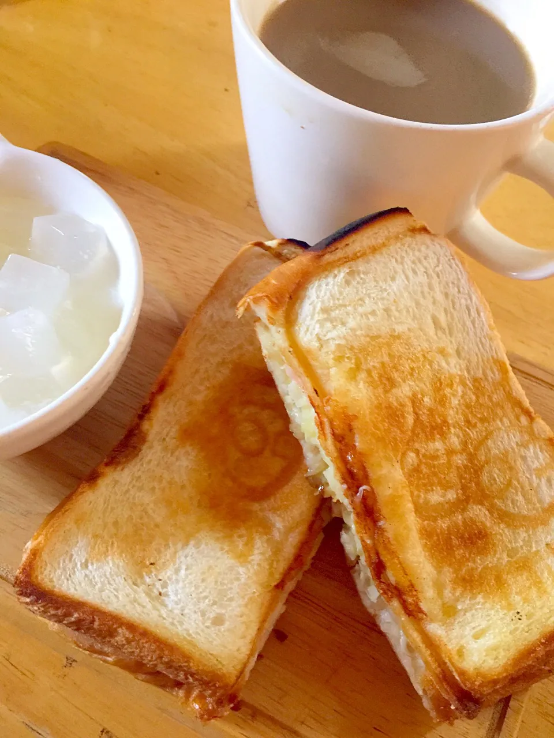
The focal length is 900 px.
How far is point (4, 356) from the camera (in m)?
0.21
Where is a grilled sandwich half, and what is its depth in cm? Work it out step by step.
Position in the image: (185, 514)
Endpoints: (137, 673), (270, 245)
Apparent size = √((270 − 137)² + (673 − 245)²) = 448 px
Real size ≈ 10.5 cm
Distance from the camera = focal length × real size ÷ apparent size = 900 × 10.5 ÷ 448 = 21.1 cm
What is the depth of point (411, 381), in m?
0.21
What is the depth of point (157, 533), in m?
0.21
